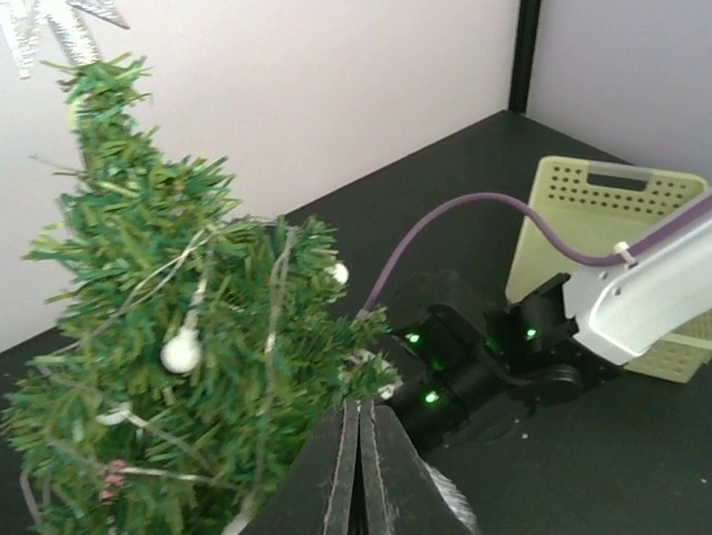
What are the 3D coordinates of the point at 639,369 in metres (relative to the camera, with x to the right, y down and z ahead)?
(0.307, 0.111, 0.552)

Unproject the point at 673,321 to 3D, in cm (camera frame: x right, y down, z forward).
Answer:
(20.8, 3.5, 33.3)

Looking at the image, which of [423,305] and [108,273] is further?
[423,305]

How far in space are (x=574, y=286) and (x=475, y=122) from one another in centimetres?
70.5

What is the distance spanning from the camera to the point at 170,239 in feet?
0.71

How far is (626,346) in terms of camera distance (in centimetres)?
34.9

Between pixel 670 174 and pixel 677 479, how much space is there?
39.5 cm

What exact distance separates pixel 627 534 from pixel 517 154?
61.8 centimetres

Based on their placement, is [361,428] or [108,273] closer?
[361,428]

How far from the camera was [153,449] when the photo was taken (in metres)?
0.21

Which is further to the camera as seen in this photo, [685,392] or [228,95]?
[228,95]

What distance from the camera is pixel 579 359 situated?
362mm

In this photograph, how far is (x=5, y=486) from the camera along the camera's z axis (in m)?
0.53

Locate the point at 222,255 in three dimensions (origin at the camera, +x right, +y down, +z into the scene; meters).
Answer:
(-0.060, -0.006, 0.230)

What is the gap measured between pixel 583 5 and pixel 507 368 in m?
0.73

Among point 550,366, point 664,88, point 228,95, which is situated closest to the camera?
point 550,366

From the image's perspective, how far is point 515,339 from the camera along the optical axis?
1.323ft

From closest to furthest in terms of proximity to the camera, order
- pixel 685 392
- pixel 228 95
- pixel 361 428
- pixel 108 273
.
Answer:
pixel 361 428 → pixel 108 273 → pixel 685 392 → pixel 228 95

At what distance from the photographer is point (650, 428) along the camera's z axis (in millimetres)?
515

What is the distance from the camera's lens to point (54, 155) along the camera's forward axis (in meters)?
0.60

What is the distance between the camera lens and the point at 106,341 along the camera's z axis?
0.692 feet

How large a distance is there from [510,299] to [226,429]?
0.41 metres

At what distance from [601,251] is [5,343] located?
0.82 metres
